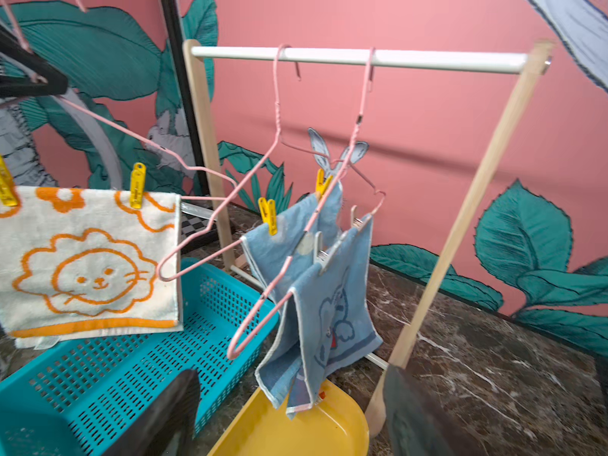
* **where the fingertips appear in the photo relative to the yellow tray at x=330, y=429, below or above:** Above.
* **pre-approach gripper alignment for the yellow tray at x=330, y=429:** Right 0.064 m, down 0.340 m.
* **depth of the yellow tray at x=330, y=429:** 0.395 m.
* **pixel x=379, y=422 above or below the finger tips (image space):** Below.
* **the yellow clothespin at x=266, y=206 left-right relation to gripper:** Left.
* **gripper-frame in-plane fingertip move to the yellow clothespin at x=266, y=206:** Left 0.034 m, down 0.048 m.
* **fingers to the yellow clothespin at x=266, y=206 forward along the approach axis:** 0.298 m.
